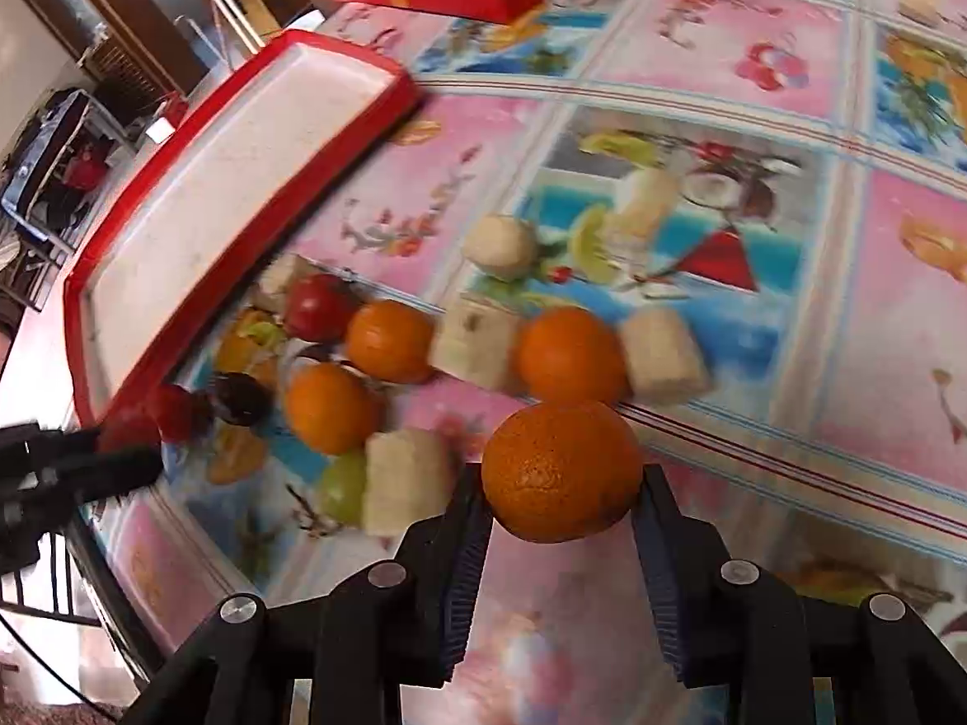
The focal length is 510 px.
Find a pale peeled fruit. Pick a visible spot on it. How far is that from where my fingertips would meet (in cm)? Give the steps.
Where the fingertips would meet: at (562, 487), depth ≈ 12.9 cm
Pale peeled fruit: at (501, 243), depth ≈ 19.4 cm
Ahead = object depth - fingertip depth = 19.4 - 12.9 = 6.5 cm
Right of the fingertips ≈ -2.3 cm
Down from the fingertips ≈ -7.7 cm
Straight-line distance = √(ahead² + right² + down²) = √(6.5² + (-2.3)² + (-7.7)²) = 10.3 cm
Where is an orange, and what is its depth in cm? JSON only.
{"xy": [560, 470], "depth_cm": 10.4}
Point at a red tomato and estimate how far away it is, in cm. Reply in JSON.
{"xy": [318, 311], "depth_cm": 20.1}
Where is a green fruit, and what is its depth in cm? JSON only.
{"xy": [340, 488], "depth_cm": 16.4}
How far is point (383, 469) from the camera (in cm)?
15.9
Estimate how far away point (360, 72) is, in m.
0.291
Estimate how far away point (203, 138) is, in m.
0.322
